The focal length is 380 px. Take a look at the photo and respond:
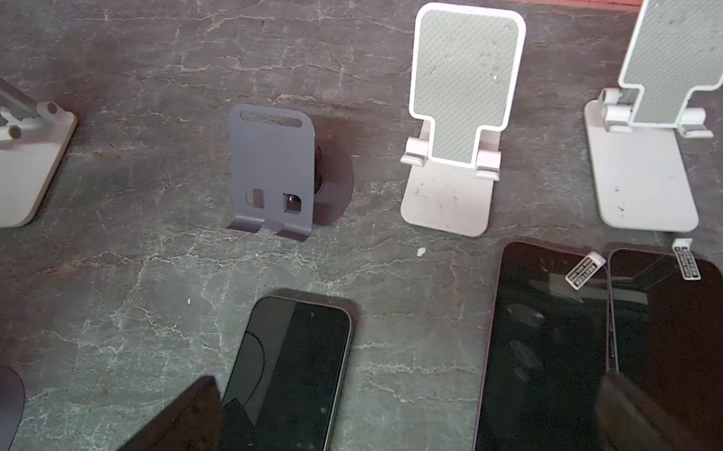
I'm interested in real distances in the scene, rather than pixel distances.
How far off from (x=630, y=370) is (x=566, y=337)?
39 millimetres

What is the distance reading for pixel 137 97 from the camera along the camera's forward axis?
0.40 meters

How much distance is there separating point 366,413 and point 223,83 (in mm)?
310

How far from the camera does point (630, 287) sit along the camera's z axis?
240mm

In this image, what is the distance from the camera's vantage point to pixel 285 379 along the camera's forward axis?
257 millimetres

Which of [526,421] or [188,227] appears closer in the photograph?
[526,421]

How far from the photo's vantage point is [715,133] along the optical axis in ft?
0.92

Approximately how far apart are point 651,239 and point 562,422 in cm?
13.8

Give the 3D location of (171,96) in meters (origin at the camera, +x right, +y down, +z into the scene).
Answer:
(-0.184, -0.121, 0.390)

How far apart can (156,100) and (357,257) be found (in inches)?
10.20

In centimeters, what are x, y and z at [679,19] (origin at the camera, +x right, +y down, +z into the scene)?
(19.4, -11.7, 20.4)

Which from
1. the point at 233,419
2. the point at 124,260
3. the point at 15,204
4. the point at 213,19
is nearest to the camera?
the point at 233,419

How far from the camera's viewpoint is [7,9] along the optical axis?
19.36 inches

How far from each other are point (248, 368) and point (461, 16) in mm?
242

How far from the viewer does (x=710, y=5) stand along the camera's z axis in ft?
0.64

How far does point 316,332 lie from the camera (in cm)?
26.4

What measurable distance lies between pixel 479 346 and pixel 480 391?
2.5 cm

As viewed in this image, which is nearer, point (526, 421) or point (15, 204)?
point (526, 421)

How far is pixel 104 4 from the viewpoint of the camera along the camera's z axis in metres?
0.47

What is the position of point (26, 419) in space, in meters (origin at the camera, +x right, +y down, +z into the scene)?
(-0.211, 0.113, 0.285)

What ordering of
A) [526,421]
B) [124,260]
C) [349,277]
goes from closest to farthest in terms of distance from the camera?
[526,421], [349,277], [124,260]

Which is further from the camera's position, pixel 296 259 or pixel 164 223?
pixel 164 223

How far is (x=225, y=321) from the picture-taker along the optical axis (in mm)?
290
